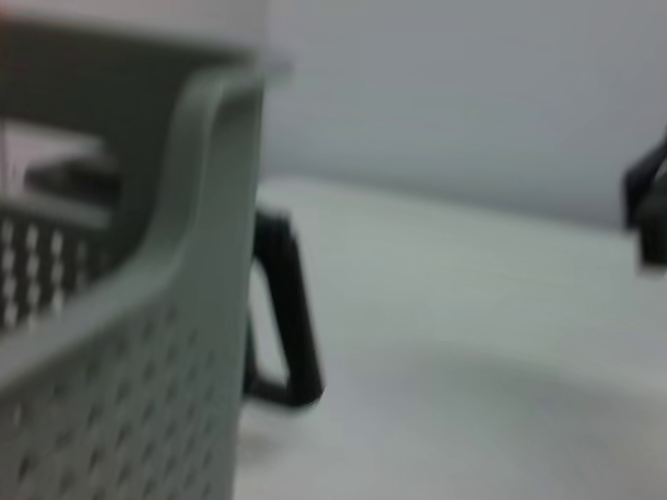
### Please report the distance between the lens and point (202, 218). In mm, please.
Its depth is about 199 millimeters.

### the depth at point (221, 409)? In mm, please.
Roughly 241 millimeters.

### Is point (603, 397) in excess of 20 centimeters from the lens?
Yes

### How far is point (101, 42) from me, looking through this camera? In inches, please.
10.9 inches.

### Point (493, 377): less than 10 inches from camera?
No

